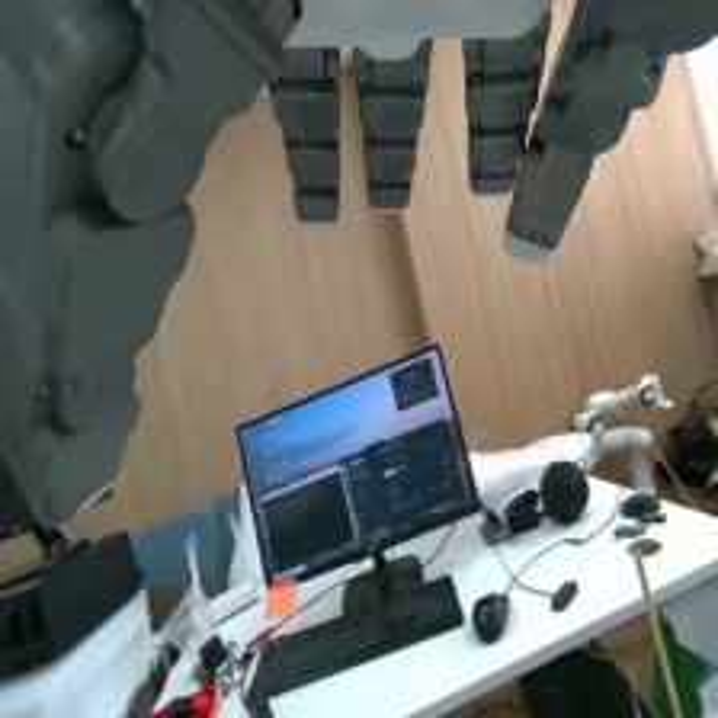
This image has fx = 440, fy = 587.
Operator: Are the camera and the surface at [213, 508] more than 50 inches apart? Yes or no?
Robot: Yes.
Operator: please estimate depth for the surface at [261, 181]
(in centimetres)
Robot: Roughly 287.1 centimetres.
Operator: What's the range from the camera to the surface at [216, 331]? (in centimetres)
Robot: Roughly 278.4 centimetres.
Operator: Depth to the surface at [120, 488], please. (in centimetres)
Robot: Roughly 266.4 centimetres.
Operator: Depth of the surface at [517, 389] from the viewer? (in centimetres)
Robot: Roughly 269.2 centimetres.
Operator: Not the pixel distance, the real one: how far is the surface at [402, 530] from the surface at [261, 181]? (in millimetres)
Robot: Roughly 2298 millimetres.
